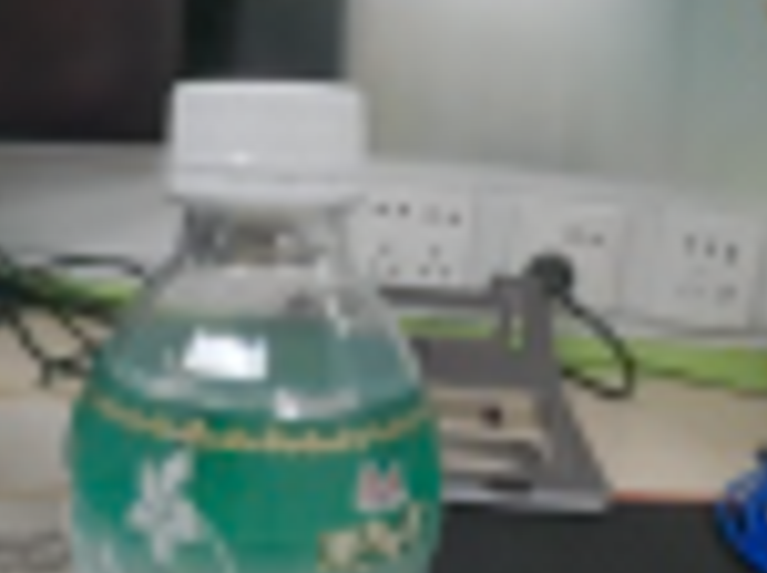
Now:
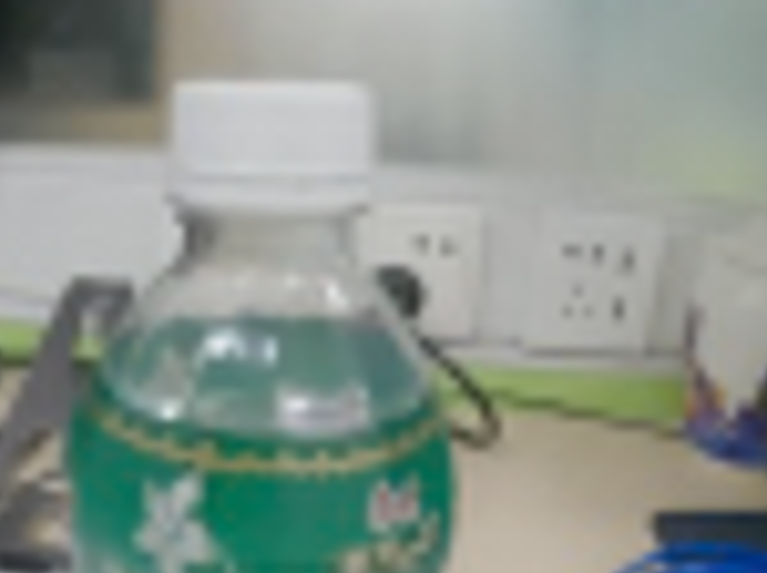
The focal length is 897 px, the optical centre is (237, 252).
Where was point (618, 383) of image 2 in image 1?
[727, 354]
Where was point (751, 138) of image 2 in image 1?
out of view
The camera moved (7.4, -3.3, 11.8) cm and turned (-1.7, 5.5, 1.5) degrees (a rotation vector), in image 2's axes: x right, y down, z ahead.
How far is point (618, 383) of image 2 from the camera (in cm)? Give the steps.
In image 1: (727, 354)
Lens distortion: too large to triangulate
Estimated depth ≈ 53.2 cm
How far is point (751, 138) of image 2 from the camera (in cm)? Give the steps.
In image 1: out of view, so can't triangulate
Estimated depth ≈ 51.3 cm
